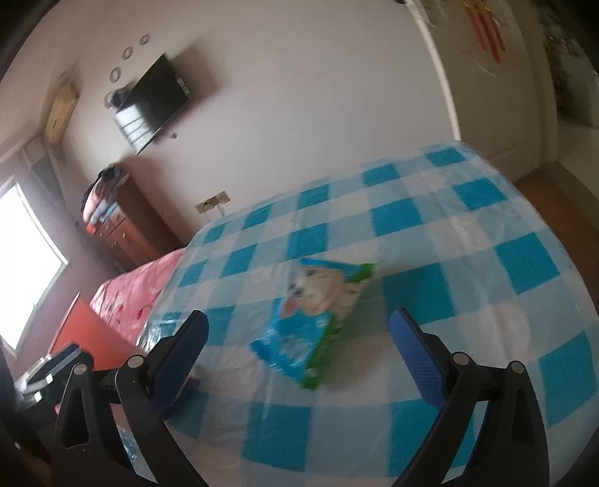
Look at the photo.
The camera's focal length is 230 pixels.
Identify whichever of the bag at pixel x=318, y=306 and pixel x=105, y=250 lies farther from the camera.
It's pixel x=105, y=250.
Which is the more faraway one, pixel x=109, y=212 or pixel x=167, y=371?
Pixel x=109, y=212 is further.
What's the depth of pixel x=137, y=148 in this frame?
The depth is 134.9 cm.
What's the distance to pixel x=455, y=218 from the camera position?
Estimated at 20.7 cm.
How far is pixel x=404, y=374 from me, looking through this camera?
It's about 13.4 cm away.
